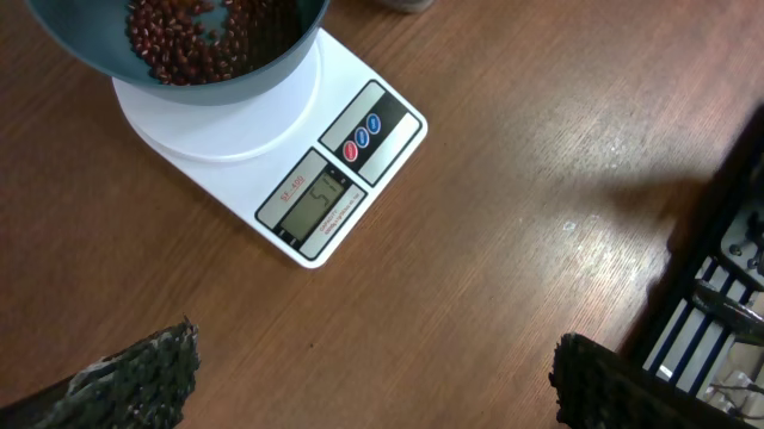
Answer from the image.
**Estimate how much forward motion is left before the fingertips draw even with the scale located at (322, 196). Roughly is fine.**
In the gripper's forward direction, the gap from the tips to the scale located at (322, 196) measures 20 centimetres.

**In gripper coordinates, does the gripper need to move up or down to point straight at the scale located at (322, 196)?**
In the tool frame, the vertical direction toward the scale located at (322, 196) is down.

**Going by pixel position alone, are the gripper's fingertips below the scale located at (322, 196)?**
Yes.

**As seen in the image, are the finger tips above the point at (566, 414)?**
Yes.

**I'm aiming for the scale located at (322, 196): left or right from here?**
With the gripper as reference, the scale located at (322, 196) sits to the left.

